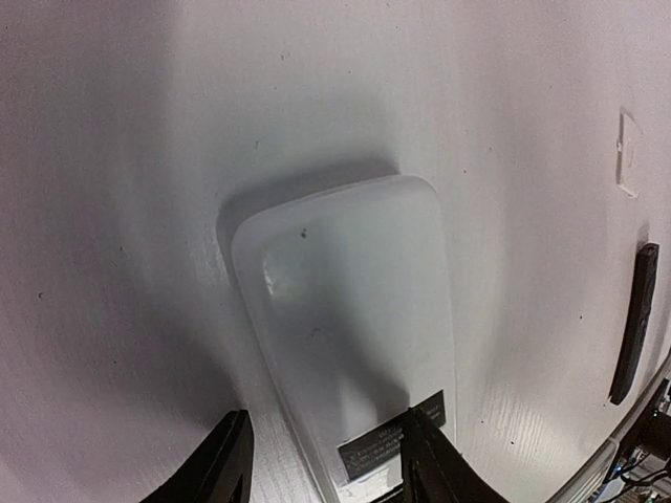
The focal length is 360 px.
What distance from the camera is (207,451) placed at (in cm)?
6.9

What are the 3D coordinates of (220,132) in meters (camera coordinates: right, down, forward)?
(-0.025, -0.027, 0.080)

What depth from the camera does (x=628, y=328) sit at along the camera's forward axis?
21.8 cm

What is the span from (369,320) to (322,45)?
0.237ft

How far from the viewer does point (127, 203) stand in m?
0.074

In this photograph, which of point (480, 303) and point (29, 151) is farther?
point (480, 303)

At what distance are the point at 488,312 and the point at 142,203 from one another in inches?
4.93

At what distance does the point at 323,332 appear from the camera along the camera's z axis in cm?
8.0

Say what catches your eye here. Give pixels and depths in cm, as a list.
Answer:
- dark label (367,451): 9.3 cm
- remote control (346,314): 8.1 cm

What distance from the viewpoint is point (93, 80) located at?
0.065 metres

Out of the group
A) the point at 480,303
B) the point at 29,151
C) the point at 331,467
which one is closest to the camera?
the point at 29,151

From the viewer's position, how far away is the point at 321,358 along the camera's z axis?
3.18 inches

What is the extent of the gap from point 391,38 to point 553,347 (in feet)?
0.558

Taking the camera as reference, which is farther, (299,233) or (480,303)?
(480,303)

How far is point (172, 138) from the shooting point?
0.076 m

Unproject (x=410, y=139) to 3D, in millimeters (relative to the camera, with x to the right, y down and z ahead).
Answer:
(25, -31, 101)

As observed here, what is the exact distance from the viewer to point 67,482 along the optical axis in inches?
2.95

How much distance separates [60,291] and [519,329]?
0.170 m
